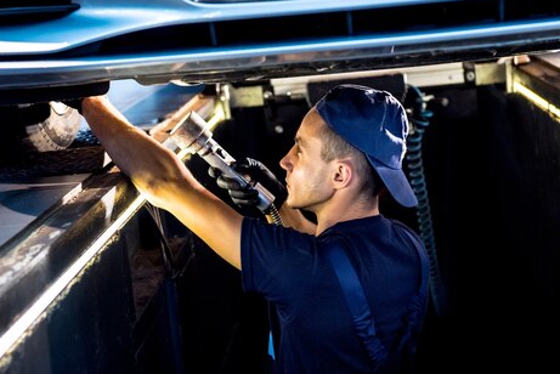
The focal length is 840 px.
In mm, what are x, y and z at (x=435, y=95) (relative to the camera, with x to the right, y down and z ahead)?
(803, -474, 4305)

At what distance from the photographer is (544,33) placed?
73.3 inches

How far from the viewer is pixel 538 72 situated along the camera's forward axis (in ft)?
11.6

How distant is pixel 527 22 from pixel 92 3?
38.5 inches

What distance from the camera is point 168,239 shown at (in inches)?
102

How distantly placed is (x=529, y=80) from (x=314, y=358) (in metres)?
2.03

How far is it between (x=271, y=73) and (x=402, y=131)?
0.37m

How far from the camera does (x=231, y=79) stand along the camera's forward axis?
2.18 meters

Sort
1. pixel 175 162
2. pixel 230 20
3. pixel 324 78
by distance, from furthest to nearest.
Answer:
pixel 324 78 > pixel 175 162 > pixel 230 20

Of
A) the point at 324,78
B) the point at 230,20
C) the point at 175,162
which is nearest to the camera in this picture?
the point at 230,20

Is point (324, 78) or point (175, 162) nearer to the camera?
point (175, 162)

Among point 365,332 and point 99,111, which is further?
point 99,111

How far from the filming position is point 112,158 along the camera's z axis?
2.29 metres

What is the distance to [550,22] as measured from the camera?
1853mm

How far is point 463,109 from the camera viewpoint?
437 cm

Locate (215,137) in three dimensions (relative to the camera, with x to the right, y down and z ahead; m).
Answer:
(-0.29, -0.22, 3.72)

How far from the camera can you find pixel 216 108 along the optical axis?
3.92m

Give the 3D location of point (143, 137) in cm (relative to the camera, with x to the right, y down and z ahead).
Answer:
(-37, -13, 226)

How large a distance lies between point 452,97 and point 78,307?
9.90ft

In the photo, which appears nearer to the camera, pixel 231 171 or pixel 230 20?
pixel 230 20

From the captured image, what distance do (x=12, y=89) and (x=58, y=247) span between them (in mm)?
632

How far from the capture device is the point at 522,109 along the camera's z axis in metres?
3.71

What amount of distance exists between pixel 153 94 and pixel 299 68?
224 cm
